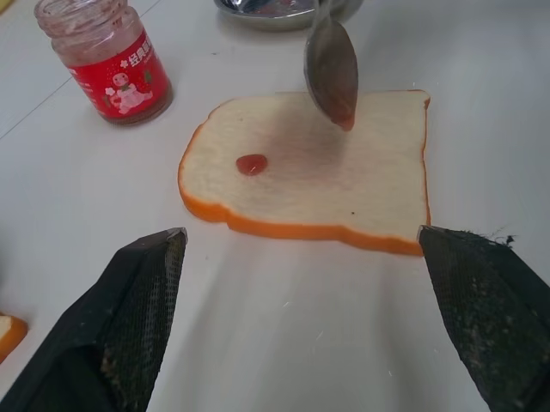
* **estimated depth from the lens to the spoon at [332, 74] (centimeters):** 13.6
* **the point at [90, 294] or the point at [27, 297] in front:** point at [90, 294]
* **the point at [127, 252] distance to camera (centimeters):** 7.5
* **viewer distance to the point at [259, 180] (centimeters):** 18.8
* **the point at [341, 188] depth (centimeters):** 17.8
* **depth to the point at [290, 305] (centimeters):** 15.4
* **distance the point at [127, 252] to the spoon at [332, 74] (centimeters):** 10.4
